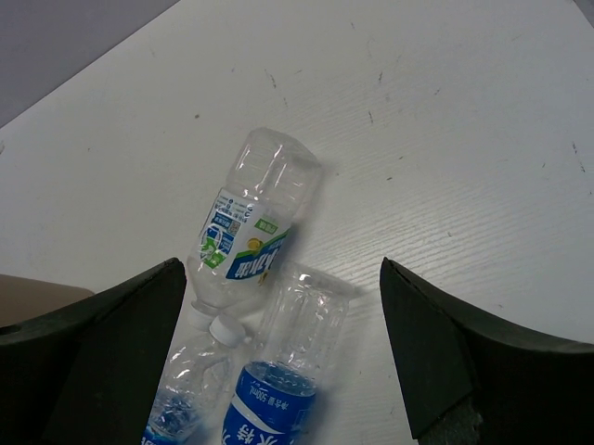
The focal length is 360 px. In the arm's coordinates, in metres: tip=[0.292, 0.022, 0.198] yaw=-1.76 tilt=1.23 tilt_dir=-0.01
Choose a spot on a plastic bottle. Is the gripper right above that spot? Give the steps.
Plastic bottle: pixel (277, 387)
Where the gripper would land: (385, 306)
Gap right in the picture: about -0.074 m
Gap up in the picture: about -0.062 m
Picture right, in the arm's axes = (cos(yaw), sin(yaw)) = (cos(-1.76), sin(-1.76)) = (-0.188, -0.982)
Picture up, in the arm's axes = (-sin(yaw), cos(yaw)) = (0.982, -0.188)
Move = gap right * picture right + gap up * picture up = -0.074 * (-0.188, -0.982) + (-0.062) * (0.982, -0.188) = (-0.047, 0.084) m
Target = tip + move = (0.292, 0.022) + (-0.047, 0.084) = (0.245, 0.106) m
Length of the move = sqrt((-0.047)^2 + 0.084^2) = 0.096 m
Lined up (within 0.02 m)? 0.096 >= 0.02, so no
